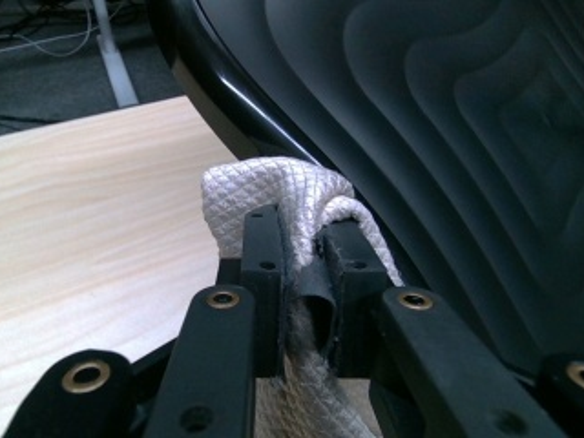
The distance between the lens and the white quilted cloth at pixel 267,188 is 11.1 centimetres.
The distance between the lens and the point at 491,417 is 5.0 centimetres.
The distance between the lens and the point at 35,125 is 121.9 centimetres.
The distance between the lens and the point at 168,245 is 30.7 centimetres.
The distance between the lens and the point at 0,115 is 122.8 centimetres.
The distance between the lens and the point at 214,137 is 39.1 centimetres.
